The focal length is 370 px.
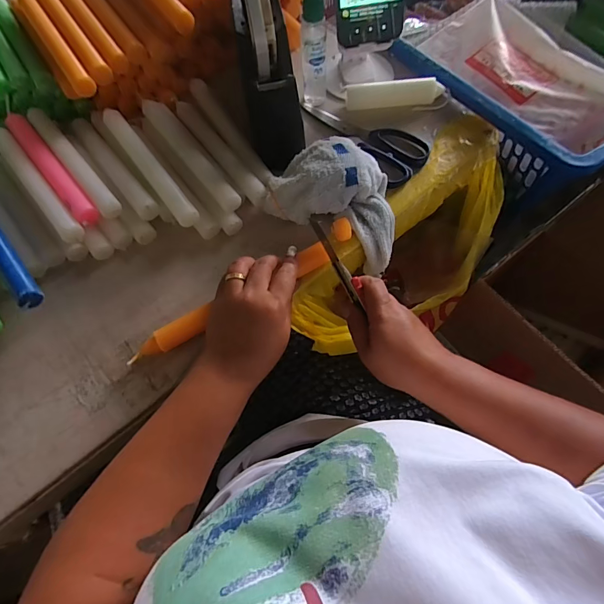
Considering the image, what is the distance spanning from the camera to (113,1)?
0.460m

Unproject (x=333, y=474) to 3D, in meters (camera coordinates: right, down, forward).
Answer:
(0.020, 0.108, 0.233)

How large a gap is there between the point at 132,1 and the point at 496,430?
61.8 centimetres

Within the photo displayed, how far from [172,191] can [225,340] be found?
0.186 meters

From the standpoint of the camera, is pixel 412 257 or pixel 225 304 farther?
pixel 412 257

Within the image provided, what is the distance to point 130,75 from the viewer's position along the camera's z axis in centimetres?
45.6

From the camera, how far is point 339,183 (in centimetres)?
37.6

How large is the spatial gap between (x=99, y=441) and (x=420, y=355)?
1.000ft

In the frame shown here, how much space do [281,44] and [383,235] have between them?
233mm

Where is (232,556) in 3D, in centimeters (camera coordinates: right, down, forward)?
(-3.9, 14.4, 21.0)

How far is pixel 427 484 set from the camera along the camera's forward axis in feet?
0.683

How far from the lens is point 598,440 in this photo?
292 mm

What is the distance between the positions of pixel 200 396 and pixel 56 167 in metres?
0.314

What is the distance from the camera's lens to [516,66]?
20.58 inches

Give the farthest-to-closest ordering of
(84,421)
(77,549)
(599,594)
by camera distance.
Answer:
1. (84,421)
2. (77,549)
3. (599,594)

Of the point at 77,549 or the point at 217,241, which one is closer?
the point at 77,549

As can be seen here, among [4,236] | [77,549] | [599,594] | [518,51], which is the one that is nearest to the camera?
[599,594]

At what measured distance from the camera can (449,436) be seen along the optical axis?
26.0 centimetres

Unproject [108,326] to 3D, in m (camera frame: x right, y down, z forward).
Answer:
(-0.197, 0.025, 0.379)

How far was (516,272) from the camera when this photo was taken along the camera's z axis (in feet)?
2.998

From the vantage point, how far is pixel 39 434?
1.133 feet

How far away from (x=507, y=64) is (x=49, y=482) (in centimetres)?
73.3
